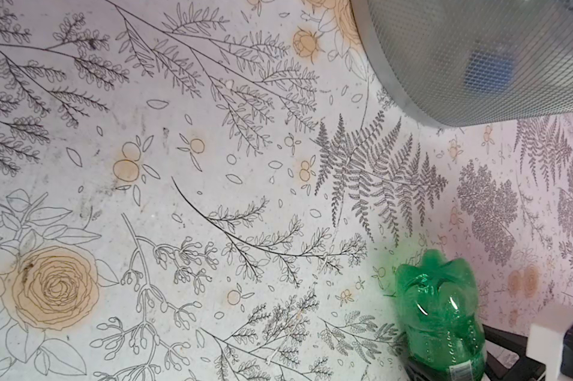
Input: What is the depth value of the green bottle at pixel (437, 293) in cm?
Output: roughly 30.2 centimeters
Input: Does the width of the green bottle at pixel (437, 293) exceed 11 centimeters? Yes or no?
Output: no
